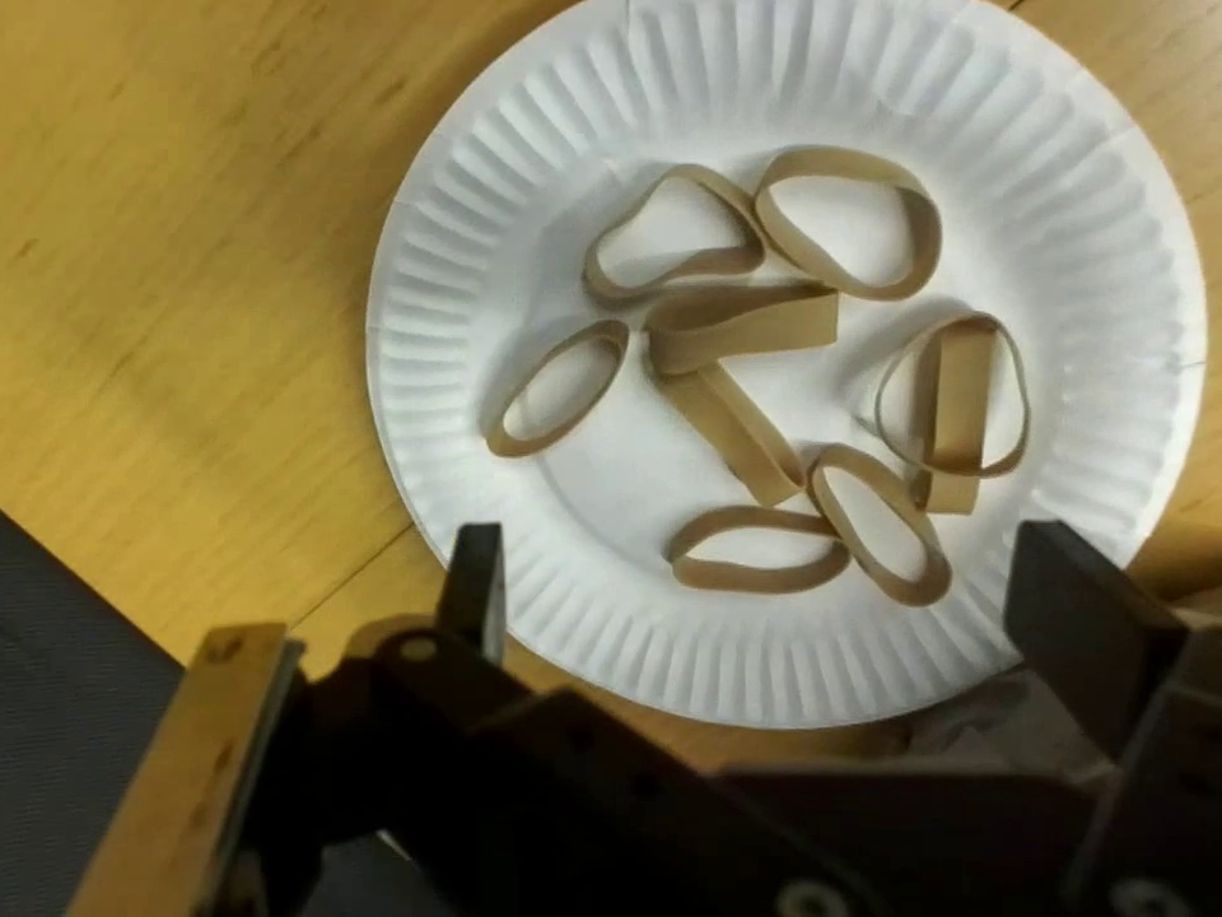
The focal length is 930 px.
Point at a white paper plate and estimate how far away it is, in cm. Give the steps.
Pixel: (469, 191)
Edge pixels: (367, 365), (1204, 365)
Apparent span = 1204 - 367 = 837 px
True span ≈ 22.9 cm
Depth = focal length * true span / apparent span = 930 * 22.9 / 837 = 25.4 cm
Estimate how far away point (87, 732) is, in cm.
38.2
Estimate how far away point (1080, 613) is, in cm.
13.6
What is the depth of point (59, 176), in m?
0.295
